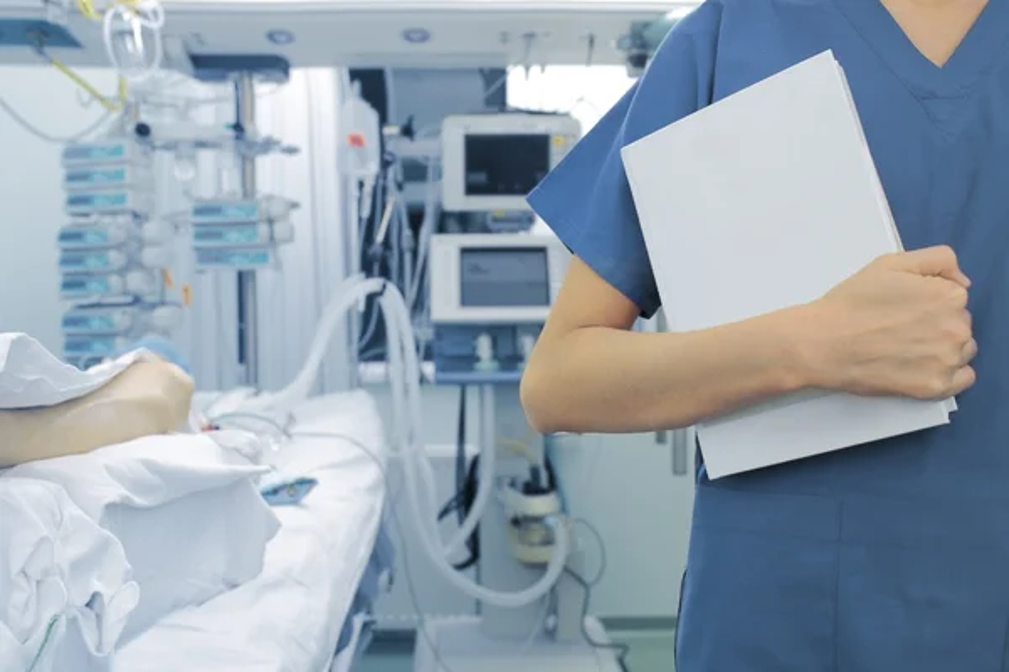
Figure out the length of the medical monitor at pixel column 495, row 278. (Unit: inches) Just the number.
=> 13.3
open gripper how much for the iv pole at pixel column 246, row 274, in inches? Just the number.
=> 1.4
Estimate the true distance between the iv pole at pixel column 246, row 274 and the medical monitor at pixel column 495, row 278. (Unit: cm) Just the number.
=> 72.9
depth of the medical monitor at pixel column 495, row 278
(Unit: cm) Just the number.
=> 345.7
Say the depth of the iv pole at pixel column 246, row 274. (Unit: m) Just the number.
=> 3.735
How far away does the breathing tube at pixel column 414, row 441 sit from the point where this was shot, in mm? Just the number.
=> 3472
